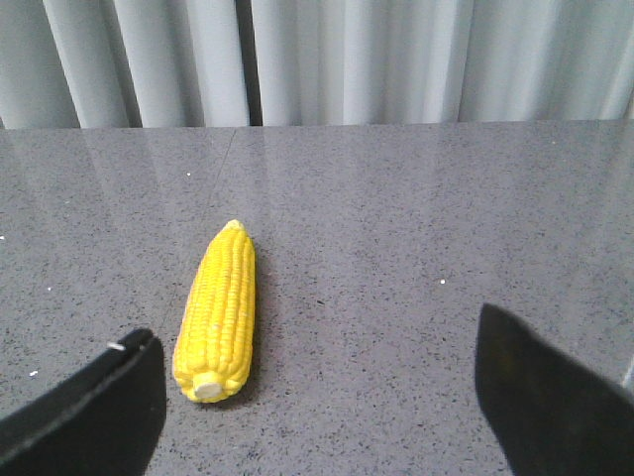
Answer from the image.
The surface at (586, 53) appears at a camera distance of sixty-five centimetres.
The camera depth at the surface at (115, 289) is forty-two centimetres.
In this photo, of the surface at (140, 398) and the surface at (360, 427), the one closer to the camera is the surface at (140, 398).
